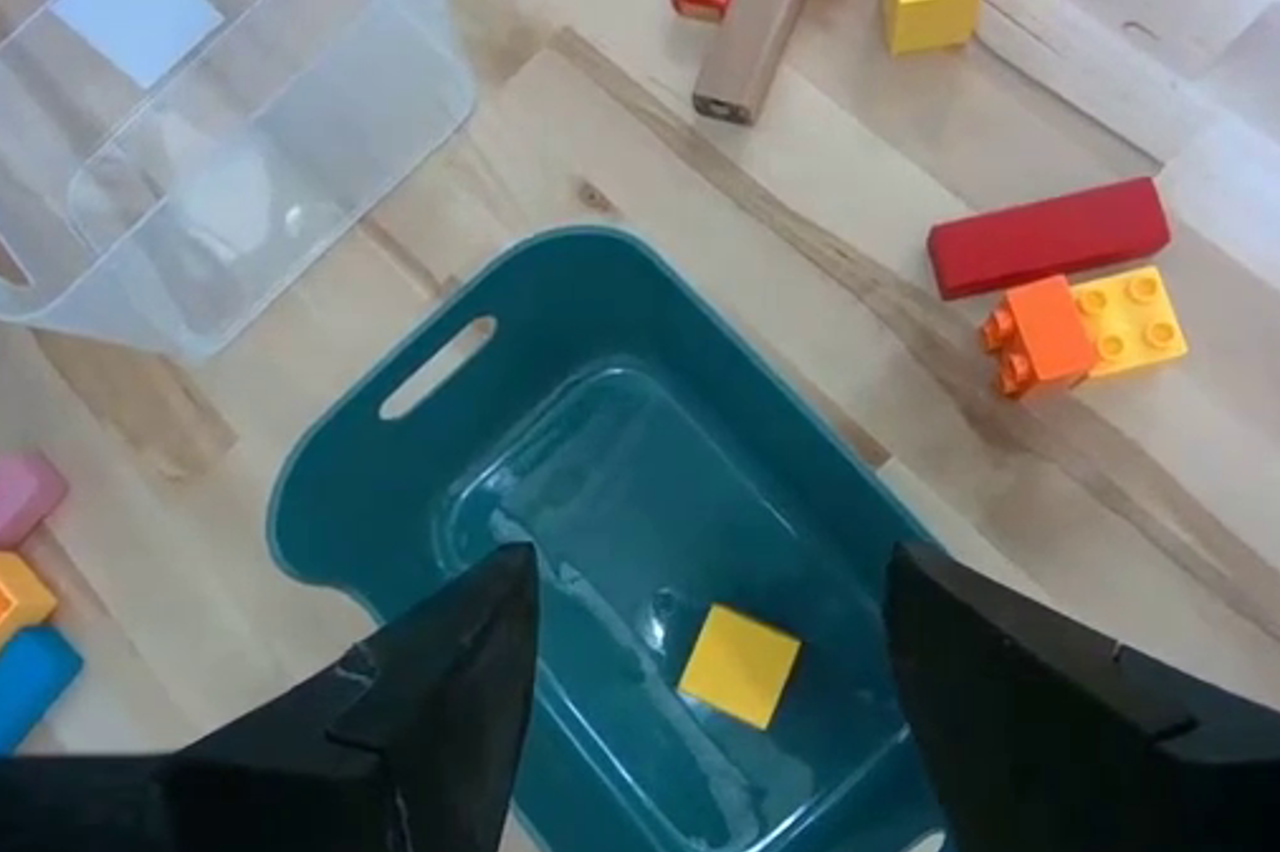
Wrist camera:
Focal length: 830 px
- the orange-yellow block at <1089, 317> width, estimated: 0.029 m.
- object width the yellow cube at <737, 658>: 0.030 m.
- the orange-yellow block at <1089, 317> distance from lens: 0.270 m.
- the red bar at <1048, 233> distance from lens: 0.284 m.
